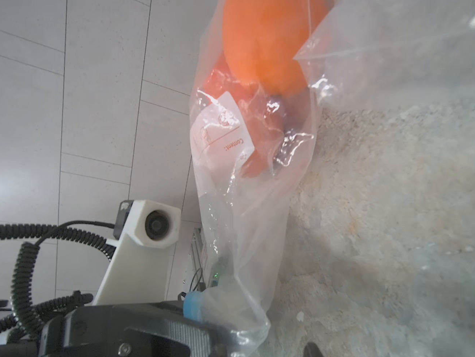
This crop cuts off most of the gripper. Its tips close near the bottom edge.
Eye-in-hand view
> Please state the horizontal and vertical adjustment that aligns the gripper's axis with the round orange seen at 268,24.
1 millimeter to the left; 114 millimeters up.
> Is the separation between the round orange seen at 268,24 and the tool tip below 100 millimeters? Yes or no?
No.
